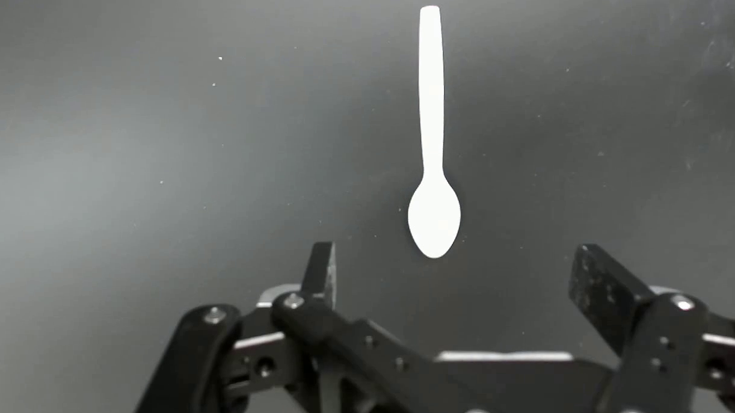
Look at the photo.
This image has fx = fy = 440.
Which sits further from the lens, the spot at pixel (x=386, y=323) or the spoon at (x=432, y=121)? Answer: The spot at pixel (x=386, y=323)
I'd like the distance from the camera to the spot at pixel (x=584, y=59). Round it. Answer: 24 cm
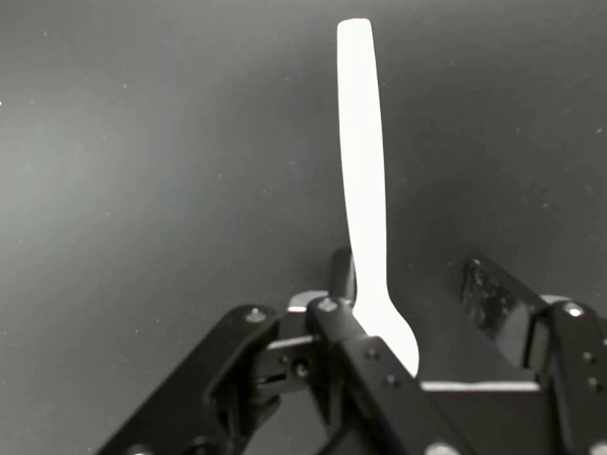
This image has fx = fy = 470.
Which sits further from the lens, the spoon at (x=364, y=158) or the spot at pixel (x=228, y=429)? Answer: The spoon at (x=364, y=158)
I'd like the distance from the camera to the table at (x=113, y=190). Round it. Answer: 17 cm
